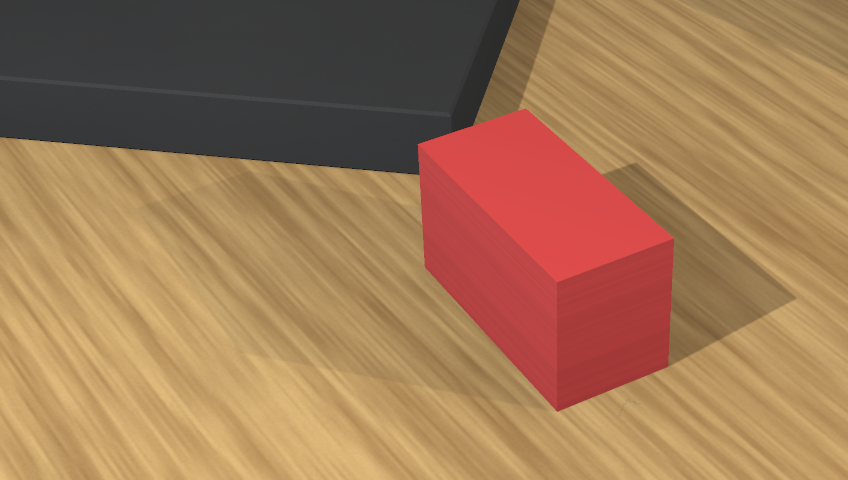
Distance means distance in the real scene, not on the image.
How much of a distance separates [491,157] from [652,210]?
6.2cm

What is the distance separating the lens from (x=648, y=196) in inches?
18.29

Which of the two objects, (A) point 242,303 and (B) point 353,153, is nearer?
(A) point 242,303

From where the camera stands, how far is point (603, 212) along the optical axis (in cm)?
39.6

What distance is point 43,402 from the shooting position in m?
0.409

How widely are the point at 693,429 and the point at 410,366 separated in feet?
0.222

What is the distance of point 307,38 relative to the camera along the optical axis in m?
0.499

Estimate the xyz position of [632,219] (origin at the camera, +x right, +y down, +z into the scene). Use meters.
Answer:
(0.046, -0.005, 0.394)

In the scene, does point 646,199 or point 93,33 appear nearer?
point 646,199

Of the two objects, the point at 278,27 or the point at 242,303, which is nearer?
the point at 242,303

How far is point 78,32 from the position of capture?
0.507 m

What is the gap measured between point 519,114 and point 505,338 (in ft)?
0.187

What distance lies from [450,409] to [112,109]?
146 millimetres

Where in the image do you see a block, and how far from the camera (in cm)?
(546, 257), 38.4 cm

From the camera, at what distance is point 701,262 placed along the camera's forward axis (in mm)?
441

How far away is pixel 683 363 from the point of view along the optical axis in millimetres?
410

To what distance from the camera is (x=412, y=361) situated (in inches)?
16.34

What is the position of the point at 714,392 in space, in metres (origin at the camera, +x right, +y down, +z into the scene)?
(0.066, 0.035, 0.401)
